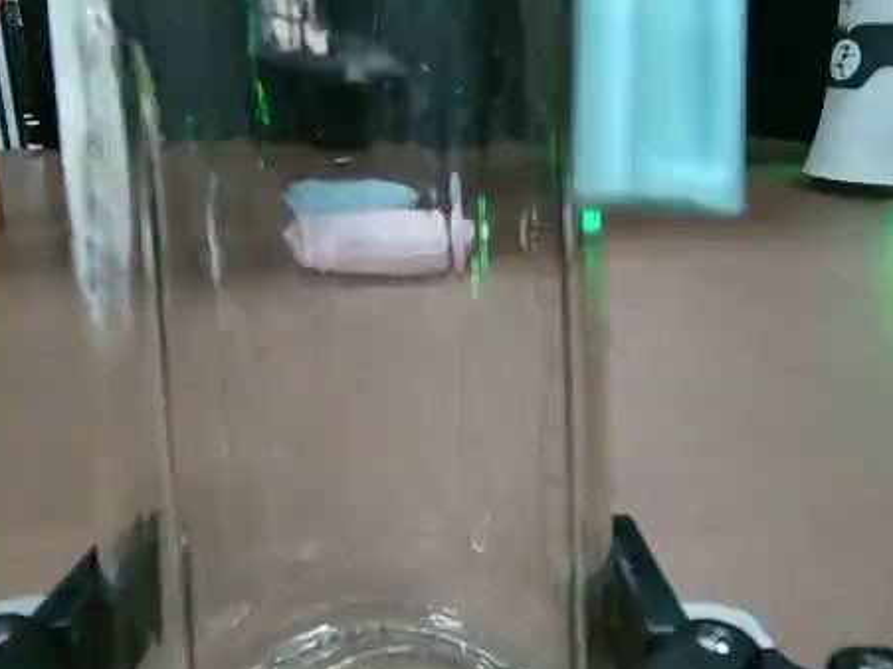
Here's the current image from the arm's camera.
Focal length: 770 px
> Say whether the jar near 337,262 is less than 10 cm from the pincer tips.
yes
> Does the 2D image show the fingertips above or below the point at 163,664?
above
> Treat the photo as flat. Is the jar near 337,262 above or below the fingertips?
above
